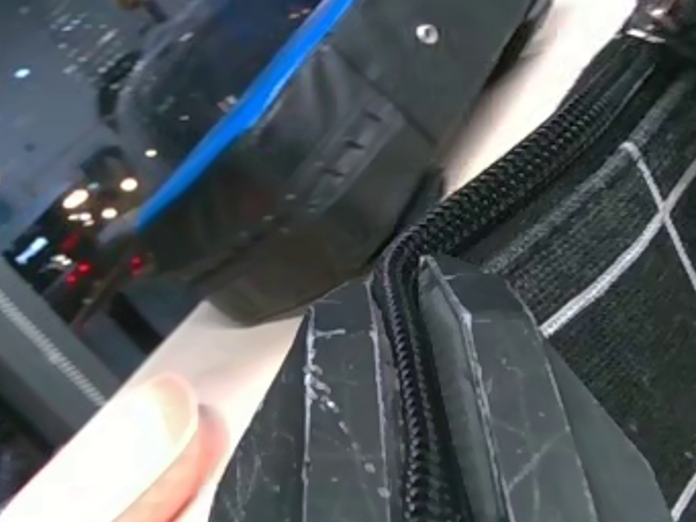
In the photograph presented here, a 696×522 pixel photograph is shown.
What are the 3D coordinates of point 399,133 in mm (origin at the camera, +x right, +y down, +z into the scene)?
(28, -70, 456)

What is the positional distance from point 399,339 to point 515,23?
51.1cm

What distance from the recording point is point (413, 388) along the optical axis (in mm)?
72

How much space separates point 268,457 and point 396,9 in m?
0.45

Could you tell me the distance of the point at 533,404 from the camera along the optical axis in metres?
0.07

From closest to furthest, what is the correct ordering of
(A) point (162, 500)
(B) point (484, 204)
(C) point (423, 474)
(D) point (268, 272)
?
(C) point (423, 474)
(B) point (484, 204)
(A) point (162, 500)
(D) point (268, 272)

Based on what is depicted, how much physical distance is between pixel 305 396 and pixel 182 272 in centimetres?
47.8

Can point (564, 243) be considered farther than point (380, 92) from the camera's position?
No

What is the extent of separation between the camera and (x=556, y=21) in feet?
2.20

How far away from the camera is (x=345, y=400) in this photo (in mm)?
70

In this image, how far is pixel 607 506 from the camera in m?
0.06

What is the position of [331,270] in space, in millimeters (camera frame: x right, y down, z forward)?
(-9, 6, 455)

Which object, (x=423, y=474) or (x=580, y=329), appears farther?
(x=580, y=329)

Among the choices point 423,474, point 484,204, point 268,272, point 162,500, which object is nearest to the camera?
point 423,474

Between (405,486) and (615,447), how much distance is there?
18 mm

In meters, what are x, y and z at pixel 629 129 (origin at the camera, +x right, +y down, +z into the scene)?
(0.047, -0.022, 0.137)

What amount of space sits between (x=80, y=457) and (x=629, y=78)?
1.329 ft

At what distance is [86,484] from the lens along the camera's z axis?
17.71 inches

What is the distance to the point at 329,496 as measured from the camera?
0.06 meters

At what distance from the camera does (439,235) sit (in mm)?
112

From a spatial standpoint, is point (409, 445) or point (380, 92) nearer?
point (409, 445)

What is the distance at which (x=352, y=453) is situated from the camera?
0.07 meters

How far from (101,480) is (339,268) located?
7.04 inches
